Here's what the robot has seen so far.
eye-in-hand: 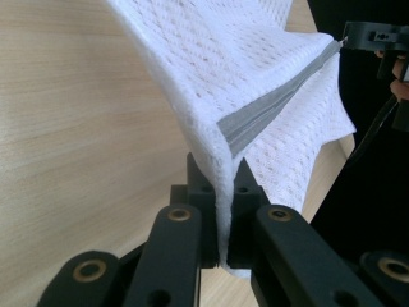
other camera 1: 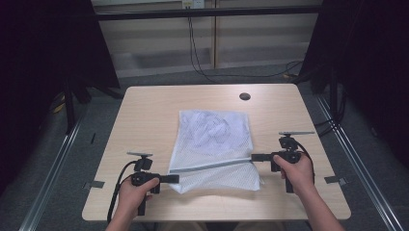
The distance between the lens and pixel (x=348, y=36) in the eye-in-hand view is 258 mm.
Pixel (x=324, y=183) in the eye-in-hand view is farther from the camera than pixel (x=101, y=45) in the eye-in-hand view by 227 mm.
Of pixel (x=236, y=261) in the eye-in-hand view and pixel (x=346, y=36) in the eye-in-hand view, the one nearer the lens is pixel (x=236, y=261) in the eye-in-hand view.
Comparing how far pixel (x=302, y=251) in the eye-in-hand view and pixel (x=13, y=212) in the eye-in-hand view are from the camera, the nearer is pixel (x=302, y=251) in the eye-in-hand view.
